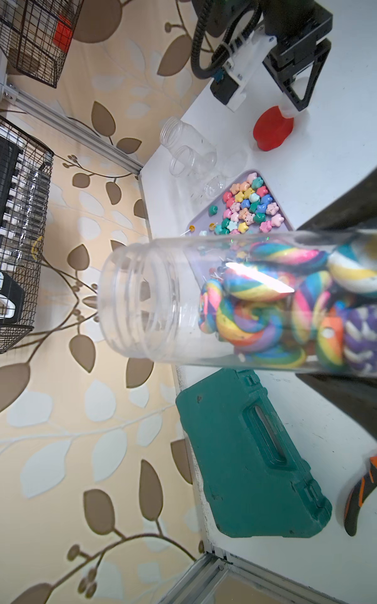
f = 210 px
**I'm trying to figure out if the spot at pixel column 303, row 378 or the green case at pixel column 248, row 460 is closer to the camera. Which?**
The spot at pixel column 303, row 378.

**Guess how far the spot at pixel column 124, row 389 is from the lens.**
48.9 cm.

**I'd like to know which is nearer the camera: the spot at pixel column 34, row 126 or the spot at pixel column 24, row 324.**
The spot at pixel column 24, row 324.

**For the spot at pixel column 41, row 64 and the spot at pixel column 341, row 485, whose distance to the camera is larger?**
The spot at pixel column 41, row 64.

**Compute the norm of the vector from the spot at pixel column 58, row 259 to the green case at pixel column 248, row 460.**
55.7 cm.

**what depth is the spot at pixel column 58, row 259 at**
51.2 cm.

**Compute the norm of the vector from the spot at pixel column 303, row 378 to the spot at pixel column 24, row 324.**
33.8 cm.

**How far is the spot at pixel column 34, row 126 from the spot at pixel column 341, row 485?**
105.6 cm.

